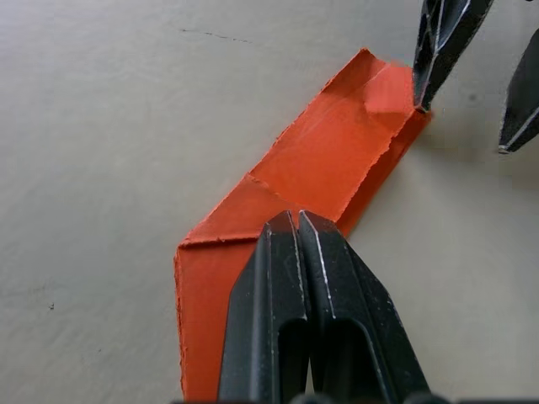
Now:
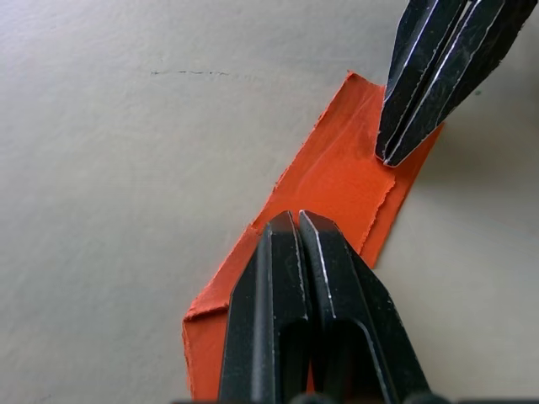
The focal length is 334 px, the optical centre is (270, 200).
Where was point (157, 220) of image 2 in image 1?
[165, 155]
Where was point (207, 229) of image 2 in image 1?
[210, 170]
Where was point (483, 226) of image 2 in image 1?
[460, 210]
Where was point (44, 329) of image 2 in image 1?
[47, 230]
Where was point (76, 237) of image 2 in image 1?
[88, 158]
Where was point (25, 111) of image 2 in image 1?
[58, 42]
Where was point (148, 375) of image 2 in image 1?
[136, 284]
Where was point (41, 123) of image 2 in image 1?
[71, 55]
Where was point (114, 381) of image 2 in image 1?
[104, 284]
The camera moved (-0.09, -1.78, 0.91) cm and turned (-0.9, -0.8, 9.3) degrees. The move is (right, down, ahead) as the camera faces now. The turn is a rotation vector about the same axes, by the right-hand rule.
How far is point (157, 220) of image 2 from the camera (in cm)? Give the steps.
Match in image 1: (165, 155)
Lens distortion: small
Without the rotation = (165, 155) rotated by (0.9, 0.8, -9.3) degrees = (164, 167)
Parallax in y = 167 - 220 = -53 px
Pixels from centre = 167 - 200 = -33 px
Depth = (focal length × move down - pixels from centre × move ahead) / parallax = (334 × (-1.78) - (-33) × 0.91) / (-53) = (-594.52 - (-30.03)) / (-53) = -564.49 / (-53) = 10.7 cm
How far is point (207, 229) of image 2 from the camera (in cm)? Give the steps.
Match in image 1: (210, 170)
Lens distortion: small
Without the rotation = (210, 170) rotated by (0.9, 0.8, -9.3) degrees = (210, 175)
Parallax in y = 175 - 229 = -54 px
Pixels from centre = 175 - 200 = -25 px
Depth = (focal length × move down - pixels from centre × move ahead) / parallax = (334 × (-1.78) - (-25) × 0.91) / (-54) = (-594.52 - (-22.75)) / (-54) = -571.77 / (-54) = 10.6 cm
